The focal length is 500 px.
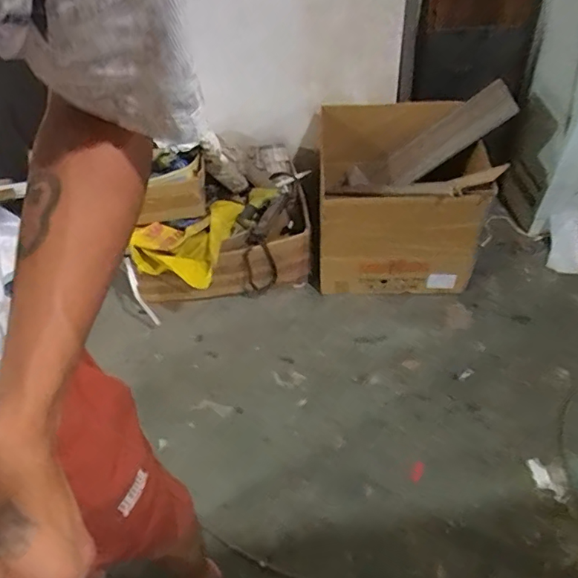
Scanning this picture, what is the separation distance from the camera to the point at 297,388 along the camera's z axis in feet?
4.382

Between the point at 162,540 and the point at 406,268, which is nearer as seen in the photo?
the point at 162,540

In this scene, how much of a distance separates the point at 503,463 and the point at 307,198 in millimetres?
848

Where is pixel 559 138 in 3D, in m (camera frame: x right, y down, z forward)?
(0.773, -0.431, 1.440)

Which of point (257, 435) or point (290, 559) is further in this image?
point (257, 435)

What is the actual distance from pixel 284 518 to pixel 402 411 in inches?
15.36

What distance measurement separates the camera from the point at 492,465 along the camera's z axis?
1.188 m

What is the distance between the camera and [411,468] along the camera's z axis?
119.2 cm

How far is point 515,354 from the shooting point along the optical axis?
1.352 meters

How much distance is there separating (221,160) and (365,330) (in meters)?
0.614

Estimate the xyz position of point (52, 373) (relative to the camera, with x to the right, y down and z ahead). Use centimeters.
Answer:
(-14.5, 5.2, 30.9)

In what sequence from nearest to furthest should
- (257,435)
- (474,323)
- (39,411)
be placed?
(39,411)
(257,435)
(474,323)

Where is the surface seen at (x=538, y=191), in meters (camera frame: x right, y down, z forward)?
(0.730, -0.286, 1.473)

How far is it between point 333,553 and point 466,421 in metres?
0.454

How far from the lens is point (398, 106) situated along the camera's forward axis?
4.657 ft

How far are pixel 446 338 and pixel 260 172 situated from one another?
724mm

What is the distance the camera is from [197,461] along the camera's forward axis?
4.028 ft

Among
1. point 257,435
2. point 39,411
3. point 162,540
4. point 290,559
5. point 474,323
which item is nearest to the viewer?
point 39,411

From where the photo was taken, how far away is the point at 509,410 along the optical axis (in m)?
1.267

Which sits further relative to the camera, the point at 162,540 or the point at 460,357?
the point at 460,357

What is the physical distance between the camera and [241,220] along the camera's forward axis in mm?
1377

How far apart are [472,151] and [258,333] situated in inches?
29.36

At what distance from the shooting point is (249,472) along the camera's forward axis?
3.971ft
